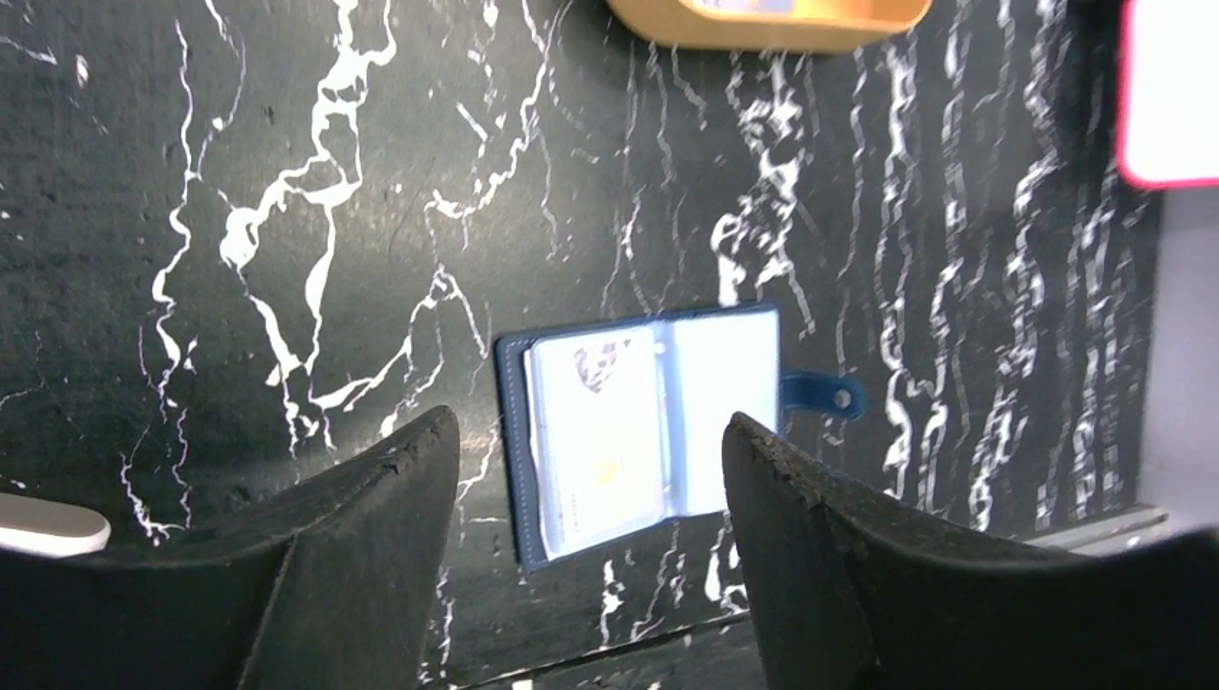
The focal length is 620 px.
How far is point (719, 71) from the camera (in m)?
0.309
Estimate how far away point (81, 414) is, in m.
0.195
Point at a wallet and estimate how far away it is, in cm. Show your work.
Position in the image: (624, 391)
Endpoints: (668, 313), (695, 514)
Size in pixels = √((695 - 668)² + (514 - 313)²) = 203 px
Real size ≈ 9.9 cm
Distance = focal length · real size / size in pixels = 620 · 9.9 / 203 = 30.2 cm
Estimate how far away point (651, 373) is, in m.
0.287
